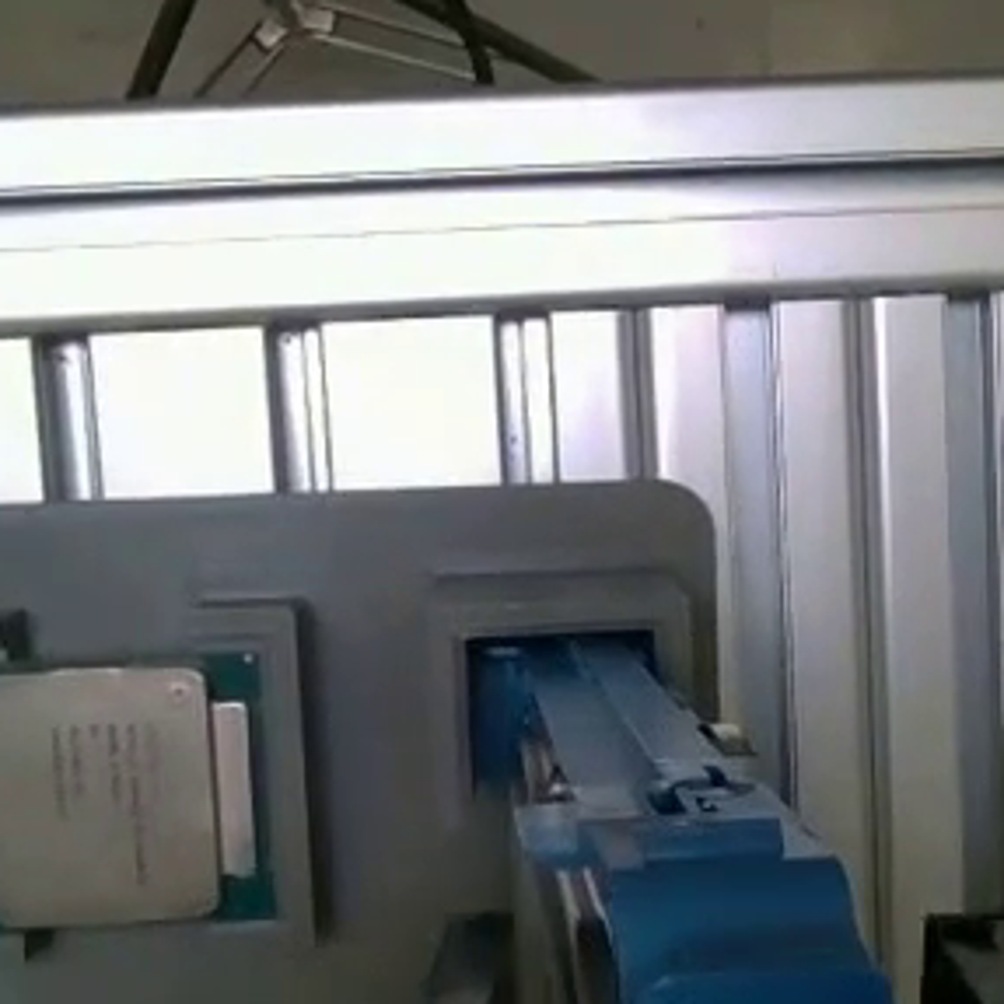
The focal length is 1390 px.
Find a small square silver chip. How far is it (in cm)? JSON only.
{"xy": [96, 757], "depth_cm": 22.8}
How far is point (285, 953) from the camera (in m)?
0.241
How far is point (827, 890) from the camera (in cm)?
12.0
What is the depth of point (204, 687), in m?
0.231
